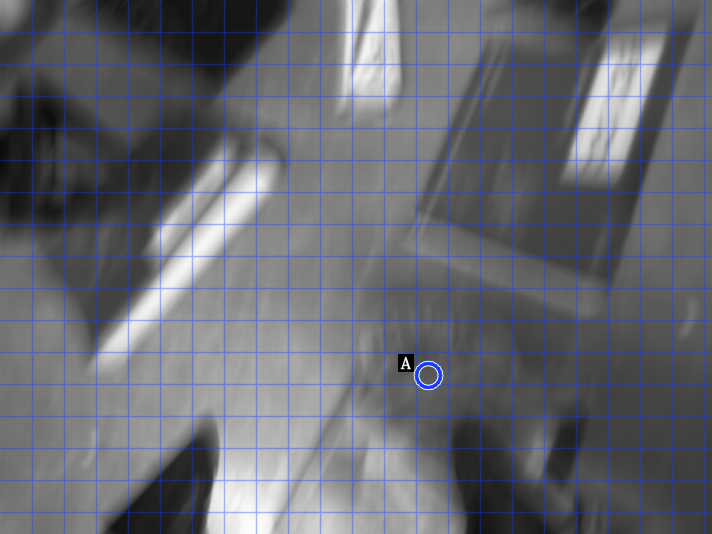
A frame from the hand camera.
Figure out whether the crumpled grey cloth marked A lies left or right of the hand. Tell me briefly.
Hmm, right.
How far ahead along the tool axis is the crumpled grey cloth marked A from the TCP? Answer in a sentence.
I'd say 6.6 cm.
